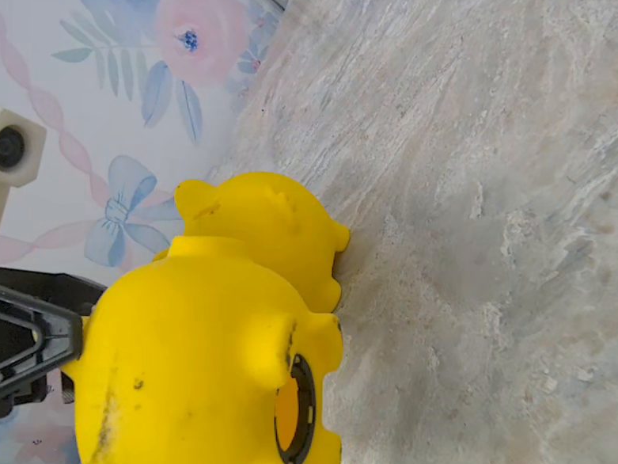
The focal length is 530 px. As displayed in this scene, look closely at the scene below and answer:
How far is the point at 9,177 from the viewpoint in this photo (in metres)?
0.281

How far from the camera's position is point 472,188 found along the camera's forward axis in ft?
1.074

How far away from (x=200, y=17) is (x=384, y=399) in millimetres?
691

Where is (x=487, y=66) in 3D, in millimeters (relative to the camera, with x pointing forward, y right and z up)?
(373, 124, 104)

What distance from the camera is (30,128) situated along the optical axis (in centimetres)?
28.7

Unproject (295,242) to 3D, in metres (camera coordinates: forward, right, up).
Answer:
(0.357, -0.007, -0.009)

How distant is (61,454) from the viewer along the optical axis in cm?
74.3

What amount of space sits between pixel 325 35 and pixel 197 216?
0.351m

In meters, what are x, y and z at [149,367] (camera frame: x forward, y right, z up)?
(0.189, -0.054, -0.045)

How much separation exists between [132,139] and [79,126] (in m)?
0.065

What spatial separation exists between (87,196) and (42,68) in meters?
0.150

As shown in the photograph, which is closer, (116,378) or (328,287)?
(116,378)

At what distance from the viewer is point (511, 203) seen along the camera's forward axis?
0.293 meters

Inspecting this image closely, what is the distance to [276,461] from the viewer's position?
0.187 metres

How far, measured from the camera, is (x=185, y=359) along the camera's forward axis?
0.187 metres

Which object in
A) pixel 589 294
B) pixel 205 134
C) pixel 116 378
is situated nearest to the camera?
pixel 116 378

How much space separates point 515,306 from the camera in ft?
0.848

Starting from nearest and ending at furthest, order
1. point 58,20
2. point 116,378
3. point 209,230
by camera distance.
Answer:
point 116,378 < point 209,230 < point 58,20

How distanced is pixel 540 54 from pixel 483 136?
57mm

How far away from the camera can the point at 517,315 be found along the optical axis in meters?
0.255

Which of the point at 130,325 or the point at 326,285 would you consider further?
the point at 326,285

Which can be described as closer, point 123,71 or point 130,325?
point 130,325

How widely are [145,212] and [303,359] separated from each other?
634 millimetres
